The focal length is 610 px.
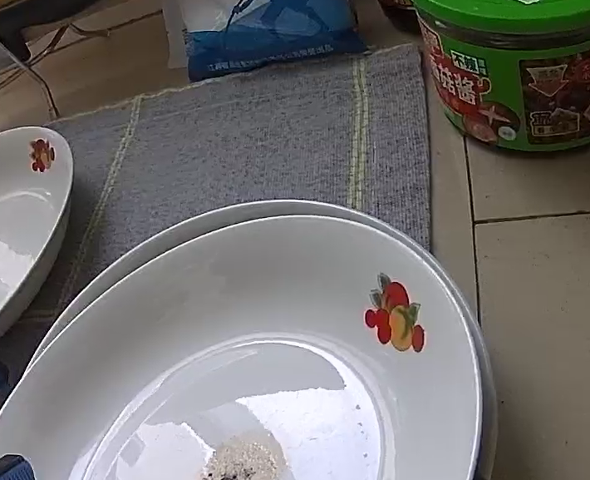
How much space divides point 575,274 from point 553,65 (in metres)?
0.077

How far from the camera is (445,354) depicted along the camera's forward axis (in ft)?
0.443

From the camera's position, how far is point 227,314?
18.4cm

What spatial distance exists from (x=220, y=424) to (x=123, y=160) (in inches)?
8.51

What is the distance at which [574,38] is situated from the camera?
7.84 inches

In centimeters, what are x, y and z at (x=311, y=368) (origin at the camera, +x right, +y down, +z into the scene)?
(0.5, 3.5, 16.7)

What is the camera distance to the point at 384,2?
1.061ft

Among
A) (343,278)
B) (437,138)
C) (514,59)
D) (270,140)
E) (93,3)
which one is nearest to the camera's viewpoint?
(343,278)

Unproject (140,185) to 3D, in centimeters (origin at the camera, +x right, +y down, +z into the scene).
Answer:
(-8.2, -3.0, 32.5)

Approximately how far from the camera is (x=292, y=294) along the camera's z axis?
17.7 centimetres

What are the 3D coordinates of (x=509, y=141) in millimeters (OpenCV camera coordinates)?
(90, -42, 247)

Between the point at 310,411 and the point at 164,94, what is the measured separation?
0.266m

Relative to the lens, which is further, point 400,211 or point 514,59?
point 400,211

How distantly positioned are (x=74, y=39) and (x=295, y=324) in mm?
407

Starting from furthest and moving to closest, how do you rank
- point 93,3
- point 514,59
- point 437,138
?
1. point 93,3
2. point 437,138
3. point 514,59

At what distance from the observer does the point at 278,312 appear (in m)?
0.179

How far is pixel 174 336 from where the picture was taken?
0.187 m

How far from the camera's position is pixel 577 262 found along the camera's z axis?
21.4cm

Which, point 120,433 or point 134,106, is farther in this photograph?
point 134,106

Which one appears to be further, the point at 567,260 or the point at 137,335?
the point at 567,260

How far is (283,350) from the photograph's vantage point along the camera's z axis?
0.175 meters

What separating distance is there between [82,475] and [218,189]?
16.1 cm

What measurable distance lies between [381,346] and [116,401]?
0.286 feet
